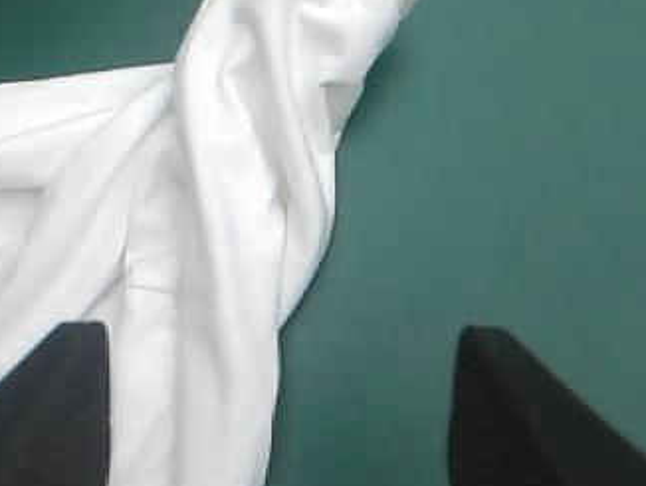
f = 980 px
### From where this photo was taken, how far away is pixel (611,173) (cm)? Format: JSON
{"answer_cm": 40.9}

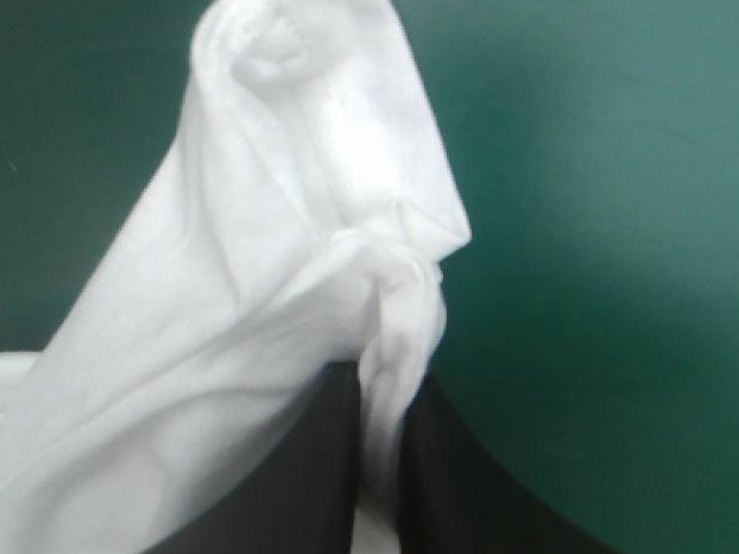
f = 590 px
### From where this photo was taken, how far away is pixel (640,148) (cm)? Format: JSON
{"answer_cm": 10.0}

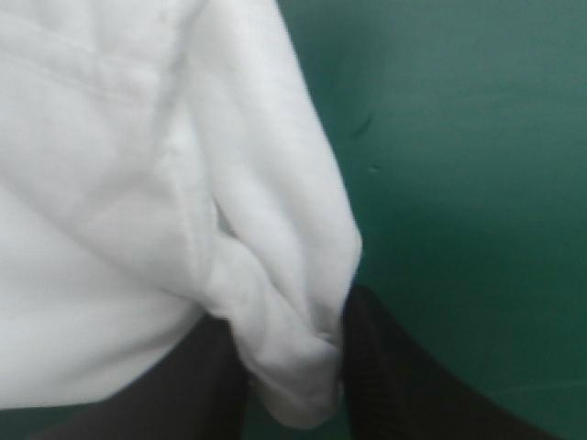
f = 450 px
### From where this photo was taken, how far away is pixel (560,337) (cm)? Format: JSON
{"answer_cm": 11.3}

